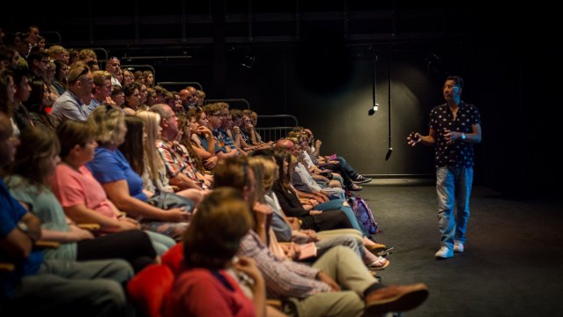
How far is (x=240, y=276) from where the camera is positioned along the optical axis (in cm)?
245

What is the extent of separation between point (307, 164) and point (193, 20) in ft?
14.0

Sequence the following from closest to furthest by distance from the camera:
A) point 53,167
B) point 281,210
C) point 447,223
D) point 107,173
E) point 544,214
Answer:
point 53,167 < point 107,173 < point 281,210 < point 447,223 < point 544,214

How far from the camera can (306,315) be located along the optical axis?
2.86 m

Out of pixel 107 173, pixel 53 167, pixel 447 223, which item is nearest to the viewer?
pixel 53 167

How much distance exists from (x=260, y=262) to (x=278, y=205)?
1.56 metres

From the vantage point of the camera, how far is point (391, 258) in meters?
5.46

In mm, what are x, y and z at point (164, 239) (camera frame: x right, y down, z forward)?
(-595, 409, 3375)

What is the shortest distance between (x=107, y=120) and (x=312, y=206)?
245 centimetres

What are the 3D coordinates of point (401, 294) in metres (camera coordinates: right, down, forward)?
(0.53, 0.60, 2.94)

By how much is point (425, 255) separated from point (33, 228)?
3.72m

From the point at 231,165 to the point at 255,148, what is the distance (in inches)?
232

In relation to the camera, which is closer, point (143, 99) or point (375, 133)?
point (143, 99)

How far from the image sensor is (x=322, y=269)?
3.31 meters

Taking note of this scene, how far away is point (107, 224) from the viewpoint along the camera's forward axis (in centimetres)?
317

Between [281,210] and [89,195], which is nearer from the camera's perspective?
[89,195]

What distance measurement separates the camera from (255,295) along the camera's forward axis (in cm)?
244

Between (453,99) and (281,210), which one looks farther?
(453,99)

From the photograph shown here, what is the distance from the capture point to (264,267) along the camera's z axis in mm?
2877

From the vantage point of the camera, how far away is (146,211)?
353cm

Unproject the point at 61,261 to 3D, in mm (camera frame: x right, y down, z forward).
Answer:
(-906, 422, 2734)

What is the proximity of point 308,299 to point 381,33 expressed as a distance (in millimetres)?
9551

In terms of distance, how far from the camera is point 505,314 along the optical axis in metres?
3.91
